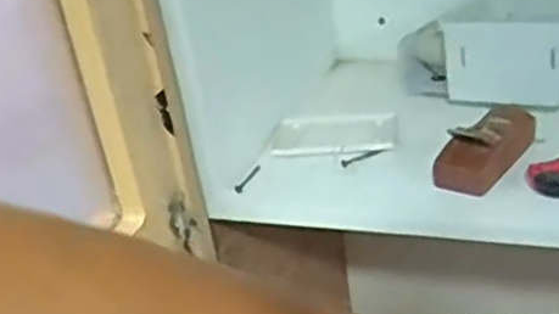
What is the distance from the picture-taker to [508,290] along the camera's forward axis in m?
1.023

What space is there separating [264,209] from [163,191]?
3.81 inches

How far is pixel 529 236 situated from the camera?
1.920 feet

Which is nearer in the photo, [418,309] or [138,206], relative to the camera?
[138,206]

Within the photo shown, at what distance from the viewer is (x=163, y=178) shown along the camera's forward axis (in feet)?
2.043

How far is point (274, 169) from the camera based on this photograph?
721mm

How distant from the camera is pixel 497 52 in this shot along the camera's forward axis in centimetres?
72.6

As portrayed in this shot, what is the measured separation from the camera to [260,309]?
31.4 centimetres

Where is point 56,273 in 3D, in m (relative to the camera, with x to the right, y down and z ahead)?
(-0.075, 0.039, 0.271)

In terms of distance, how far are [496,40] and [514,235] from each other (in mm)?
210

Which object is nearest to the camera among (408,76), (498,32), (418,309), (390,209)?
(390,209)

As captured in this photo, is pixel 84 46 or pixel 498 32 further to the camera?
pixel 498 32

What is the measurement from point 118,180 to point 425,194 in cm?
24.7

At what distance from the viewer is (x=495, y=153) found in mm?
635

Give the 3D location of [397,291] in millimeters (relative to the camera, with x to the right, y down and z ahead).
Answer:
(160, 182, 1067)

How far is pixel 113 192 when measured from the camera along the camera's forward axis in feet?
1.988

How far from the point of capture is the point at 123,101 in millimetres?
582

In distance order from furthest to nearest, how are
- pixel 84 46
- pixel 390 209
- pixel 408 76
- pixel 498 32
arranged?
pixel 408 76 > pixel 498 32 > pixel 390 209 > pixel 84 46

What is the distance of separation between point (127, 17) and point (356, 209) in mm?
234

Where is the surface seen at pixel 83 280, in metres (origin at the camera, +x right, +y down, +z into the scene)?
(-0.068, 0.043, 0.278)

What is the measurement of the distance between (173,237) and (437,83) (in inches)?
13.31

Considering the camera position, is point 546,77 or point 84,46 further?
point 546,77

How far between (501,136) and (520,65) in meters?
0.107
